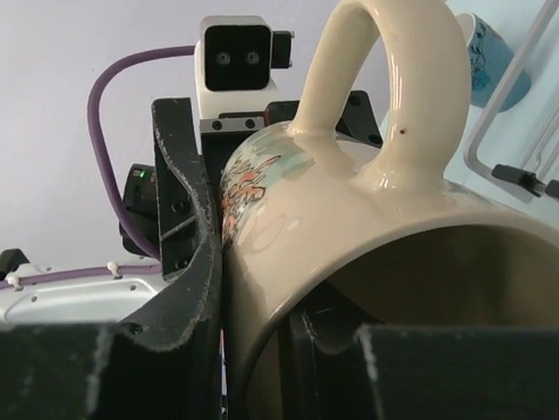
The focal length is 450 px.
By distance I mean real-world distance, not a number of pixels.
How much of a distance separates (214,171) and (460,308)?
0.538ft

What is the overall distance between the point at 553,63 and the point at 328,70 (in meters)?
0.45

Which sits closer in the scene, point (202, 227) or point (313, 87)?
point (313, 87)

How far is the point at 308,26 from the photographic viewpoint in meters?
0.73

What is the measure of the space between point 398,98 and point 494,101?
0.35 m

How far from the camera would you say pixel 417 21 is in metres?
0.09

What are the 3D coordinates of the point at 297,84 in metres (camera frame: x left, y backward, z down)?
(-0.030, -0.753, -0.214)

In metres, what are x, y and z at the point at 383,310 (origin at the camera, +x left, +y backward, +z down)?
(-0.035, -0.153, 0.034)

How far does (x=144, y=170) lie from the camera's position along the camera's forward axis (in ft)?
1.06

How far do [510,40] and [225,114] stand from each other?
1.450 feet

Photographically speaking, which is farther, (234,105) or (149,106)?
(149,106)

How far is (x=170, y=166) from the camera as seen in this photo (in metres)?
0.21

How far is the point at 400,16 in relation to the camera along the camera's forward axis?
3.64 inches

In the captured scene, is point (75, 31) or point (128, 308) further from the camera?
point (75, 31)

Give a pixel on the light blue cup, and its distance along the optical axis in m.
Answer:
(488, 61), 0.457 m

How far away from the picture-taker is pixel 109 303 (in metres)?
0.38

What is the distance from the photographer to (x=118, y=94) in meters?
0.68

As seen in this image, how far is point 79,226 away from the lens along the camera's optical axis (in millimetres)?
724
